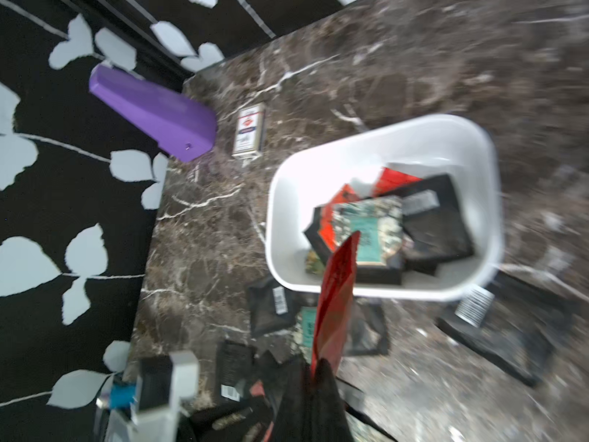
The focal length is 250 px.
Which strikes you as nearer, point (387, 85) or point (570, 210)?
point (570, 210)

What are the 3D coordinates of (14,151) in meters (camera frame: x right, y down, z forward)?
(-0.489, -0.113, 0.462)

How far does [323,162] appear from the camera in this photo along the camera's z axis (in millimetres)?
329

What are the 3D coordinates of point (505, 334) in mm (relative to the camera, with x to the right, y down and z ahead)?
(199, 100, 221)

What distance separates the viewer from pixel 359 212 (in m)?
0.281

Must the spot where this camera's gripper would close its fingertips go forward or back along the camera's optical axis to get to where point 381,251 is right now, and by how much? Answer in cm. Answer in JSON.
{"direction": "forward", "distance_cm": 17.1}

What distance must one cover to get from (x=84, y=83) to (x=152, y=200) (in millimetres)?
250

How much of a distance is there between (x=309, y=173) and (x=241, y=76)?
315 millimetres

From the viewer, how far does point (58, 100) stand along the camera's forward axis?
50.3 cm

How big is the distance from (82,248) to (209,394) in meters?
0.390

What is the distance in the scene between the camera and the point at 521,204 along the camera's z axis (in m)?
0.234

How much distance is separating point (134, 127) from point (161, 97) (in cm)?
18.5

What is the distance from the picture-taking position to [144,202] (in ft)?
2.055

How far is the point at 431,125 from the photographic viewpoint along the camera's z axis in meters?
0.242

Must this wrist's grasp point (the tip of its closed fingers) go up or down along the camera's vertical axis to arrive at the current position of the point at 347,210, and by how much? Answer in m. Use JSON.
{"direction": "up", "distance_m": 0.063}

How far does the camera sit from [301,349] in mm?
336

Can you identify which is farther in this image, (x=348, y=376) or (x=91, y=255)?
(x=91, y=255)

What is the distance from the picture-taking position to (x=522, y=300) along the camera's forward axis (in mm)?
218

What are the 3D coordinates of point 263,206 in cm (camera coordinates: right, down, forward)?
(-5.2, -2.3, 42.8)

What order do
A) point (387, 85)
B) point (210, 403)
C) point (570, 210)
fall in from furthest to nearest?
1. point (210, 403)
2. point (387, 85)
3. point (570, 210)

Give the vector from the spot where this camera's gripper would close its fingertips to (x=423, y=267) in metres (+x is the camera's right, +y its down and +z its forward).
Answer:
(0.136, -0.006, 0.167)

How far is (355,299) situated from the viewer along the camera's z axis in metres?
0.301

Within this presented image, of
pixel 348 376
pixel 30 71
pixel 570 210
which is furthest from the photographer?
pixel 30 71

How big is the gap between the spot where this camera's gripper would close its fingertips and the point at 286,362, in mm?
282

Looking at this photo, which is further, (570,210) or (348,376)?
(348,376)

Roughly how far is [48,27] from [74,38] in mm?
36

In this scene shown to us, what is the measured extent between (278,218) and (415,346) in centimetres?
21.5
